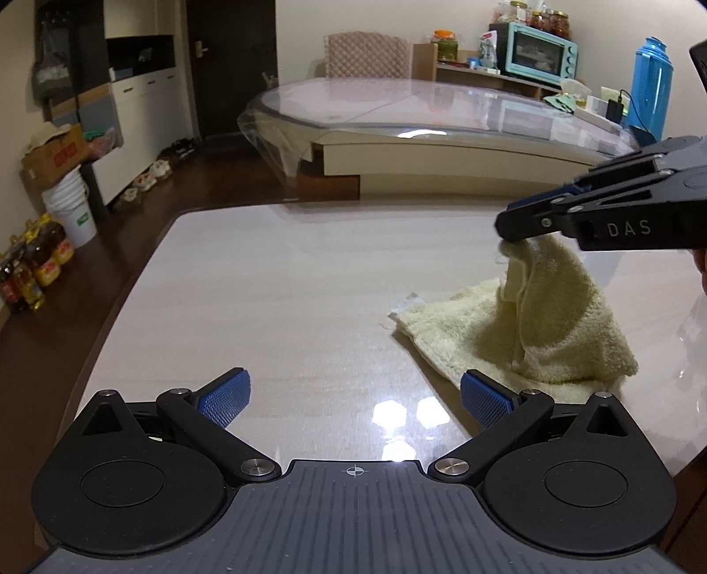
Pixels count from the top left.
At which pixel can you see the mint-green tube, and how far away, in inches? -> no mint-green tube visible
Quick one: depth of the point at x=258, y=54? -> 97.6 inches
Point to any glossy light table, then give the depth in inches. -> x=283, y=300, 10.3 inches
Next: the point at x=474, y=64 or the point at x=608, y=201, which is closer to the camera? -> the point at x=608, y=201
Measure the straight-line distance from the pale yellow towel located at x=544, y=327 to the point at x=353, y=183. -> 11.7 inches
